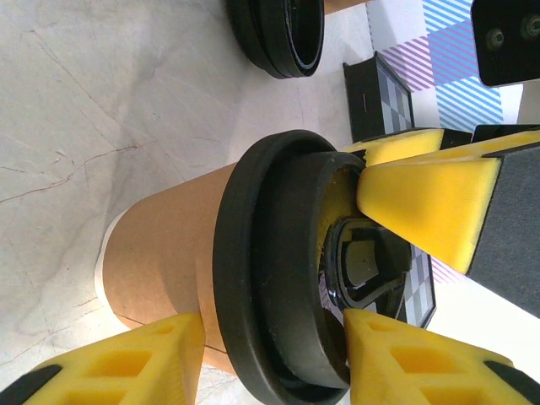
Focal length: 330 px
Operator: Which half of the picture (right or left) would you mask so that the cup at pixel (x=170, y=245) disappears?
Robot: left
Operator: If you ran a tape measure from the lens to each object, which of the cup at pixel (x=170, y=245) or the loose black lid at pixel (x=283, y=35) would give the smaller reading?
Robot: the cup
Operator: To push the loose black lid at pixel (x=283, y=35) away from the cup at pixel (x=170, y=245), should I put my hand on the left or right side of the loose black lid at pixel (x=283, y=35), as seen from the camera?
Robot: left
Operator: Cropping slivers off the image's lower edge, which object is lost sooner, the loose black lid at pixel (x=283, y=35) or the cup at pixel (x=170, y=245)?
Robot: the cup
